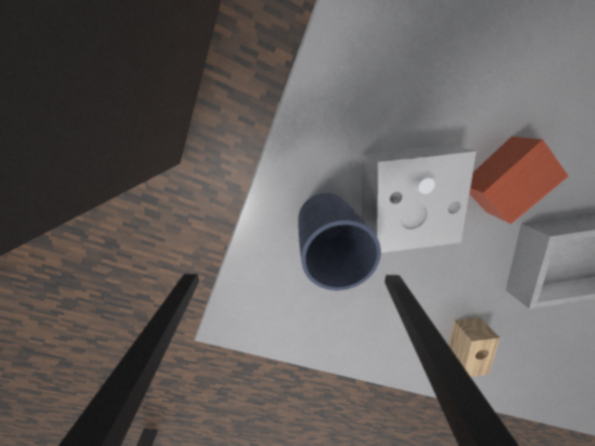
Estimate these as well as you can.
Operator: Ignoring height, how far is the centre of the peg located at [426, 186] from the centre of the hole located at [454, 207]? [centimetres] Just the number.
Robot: 4
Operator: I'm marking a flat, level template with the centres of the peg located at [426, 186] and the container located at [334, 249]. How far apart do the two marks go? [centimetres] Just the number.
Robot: 9
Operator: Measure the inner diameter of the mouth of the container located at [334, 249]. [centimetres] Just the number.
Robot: 6
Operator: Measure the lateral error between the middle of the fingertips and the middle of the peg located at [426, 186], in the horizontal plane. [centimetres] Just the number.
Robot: 12
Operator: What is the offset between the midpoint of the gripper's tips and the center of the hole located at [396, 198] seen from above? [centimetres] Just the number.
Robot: 10
